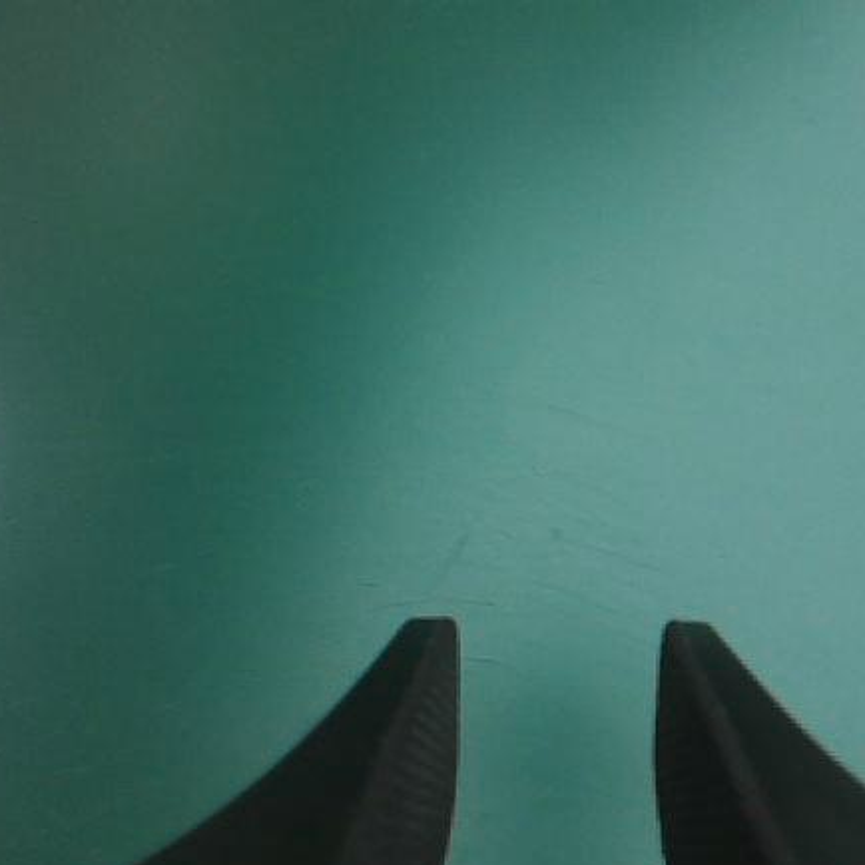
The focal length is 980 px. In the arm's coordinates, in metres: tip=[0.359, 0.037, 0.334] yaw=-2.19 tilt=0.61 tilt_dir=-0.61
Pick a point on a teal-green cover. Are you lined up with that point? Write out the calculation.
Teal-green cover: at (708, 299)
Going straight down, the gripper lands at: (546, 687)
Offset right in the image ≈ 0.063 m
Offset up in the image ≈ 0.155 m
Image right, in the arm's axes = (cos(yaw), sin(yaw)) = (cos(-2.19), sin(-2.19)) = (-0.580, -0.814)
Image up, in the arm's axes = (-sin(yaw), cos(yaw)) = (0.814, -0.580)
Move = offset right × image right + offset up × image up = 0.063 × (-0.580, -0.814) + 0.155 × (0.814, -0.580) = (0.090, -0.141) m
New position = tip + move = (0.359, 0.037) + (0.090, -0.141) = (0.449, -0.104) m
Distance to move = √(0.090² + (-0.141)²) = 0.167 m
Lined up (within 0.02 m)? 0.167 ≥ 0.02, so no
